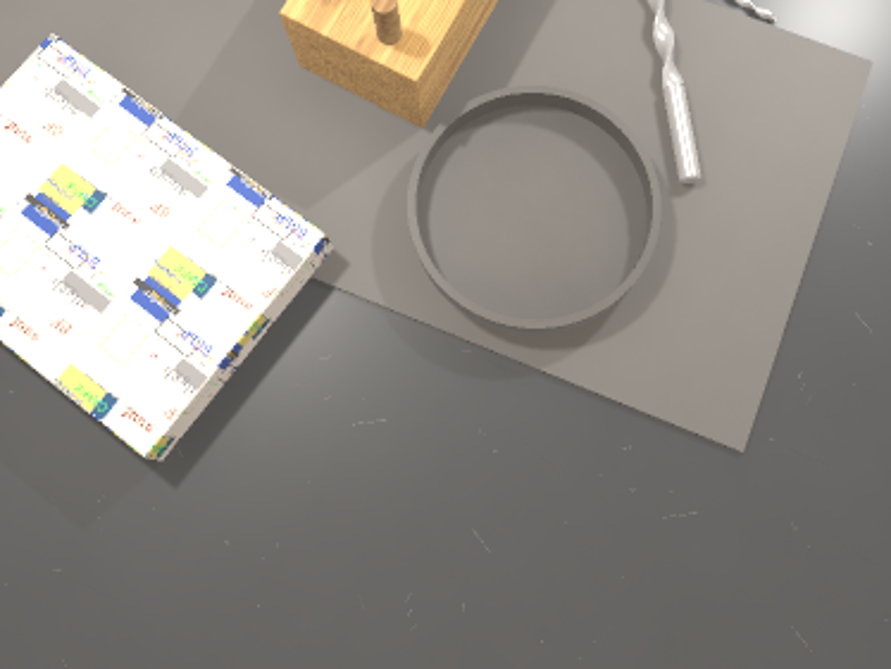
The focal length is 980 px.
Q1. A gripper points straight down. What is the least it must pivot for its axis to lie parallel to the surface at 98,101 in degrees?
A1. 90°

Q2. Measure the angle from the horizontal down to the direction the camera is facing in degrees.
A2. 80°

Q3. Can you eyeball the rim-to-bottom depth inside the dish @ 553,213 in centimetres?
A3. 2 centimetres

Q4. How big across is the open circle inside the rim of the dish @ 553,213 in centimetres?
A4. 13 centimetres

